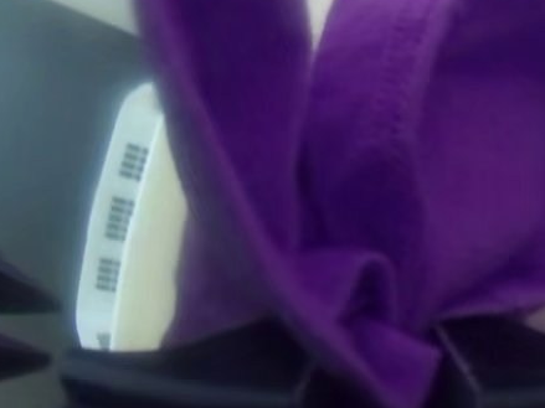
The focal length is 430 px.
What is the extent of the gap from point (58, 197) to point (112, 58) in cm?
49.8

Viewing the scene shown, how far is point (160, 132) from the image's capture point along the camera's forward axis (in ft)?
2.05

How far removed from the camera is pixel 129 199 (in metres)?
0.98

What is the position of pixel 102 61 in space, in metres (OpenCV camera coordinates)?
(-0.613, -0.468, 1.338)

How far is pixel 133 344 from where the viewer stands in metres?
0.55

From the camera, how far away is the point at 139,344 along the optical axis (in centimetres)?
53.5

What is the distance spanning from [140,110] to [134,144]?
0.08 meters

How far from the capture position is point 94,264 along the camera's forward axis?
96.4 centimetres

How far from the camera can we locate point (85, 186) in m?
1.30

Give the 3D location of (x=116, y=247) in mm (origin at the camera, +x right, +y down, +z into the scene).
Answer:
(-383, 103, 979)

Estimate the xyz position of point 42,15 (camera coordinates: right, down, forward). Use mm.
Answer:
(-819, -594, 1186)

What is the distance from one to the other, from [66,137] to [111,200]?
461mm

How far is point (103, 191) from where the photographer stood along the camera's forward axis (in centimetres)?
96.5

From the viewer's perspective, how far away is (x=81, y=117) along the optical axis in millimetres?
1298

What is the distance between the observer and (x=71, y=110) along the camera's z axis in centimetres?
127.7
